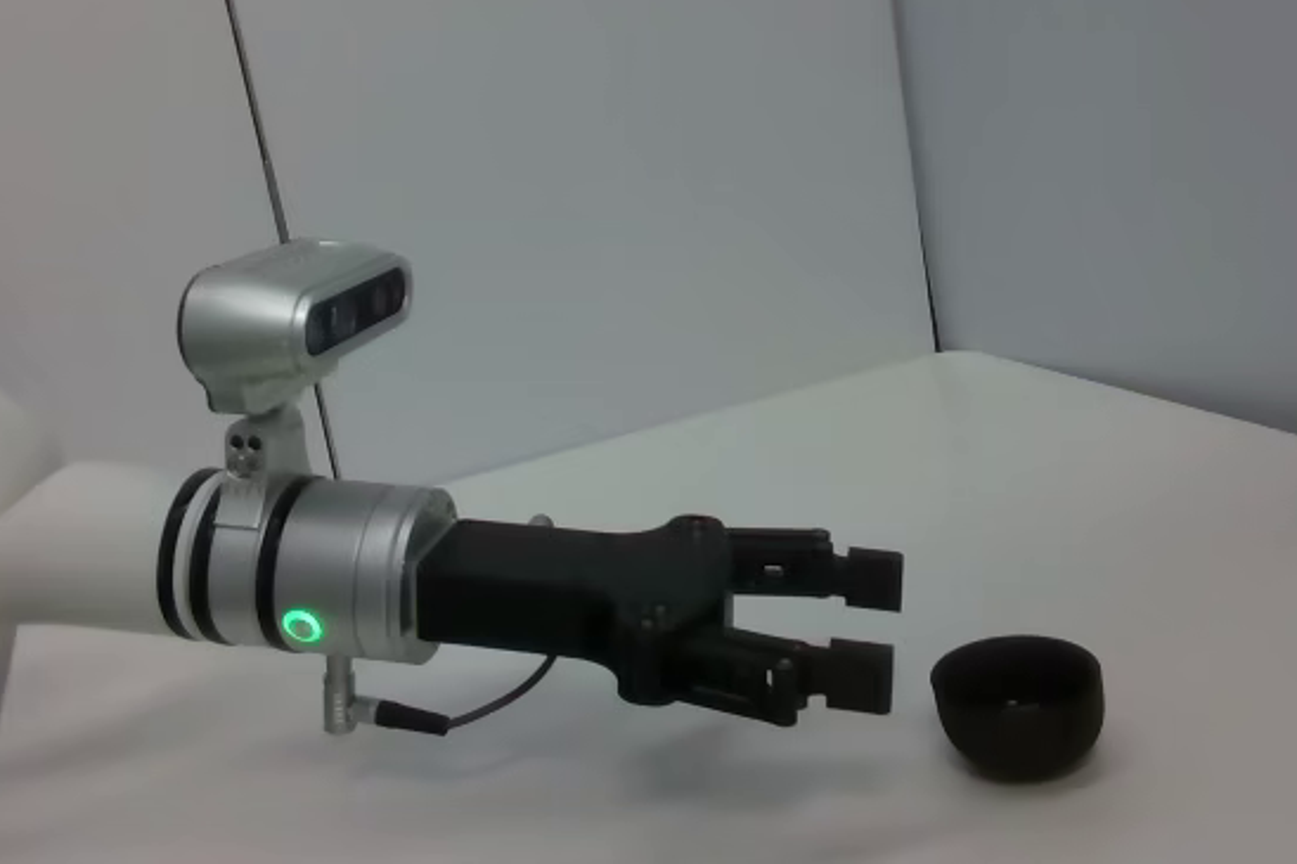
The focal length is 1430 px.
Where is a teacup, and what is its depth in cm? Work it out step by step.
Location: (1016, 706)
Edge pixels: (938, 708), (1104, 708)
Span in pixels = 1104 - 938 = 166 px
Actual span ≈ 4.8 cm
Depth = focal length * actual span / span in pixels = 1430 * 4.8 / 166 = 41.3 cm
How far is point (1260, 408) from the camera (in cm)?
71.5
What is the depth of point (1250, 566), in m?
0.553
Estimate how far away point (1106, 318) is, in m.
0.802
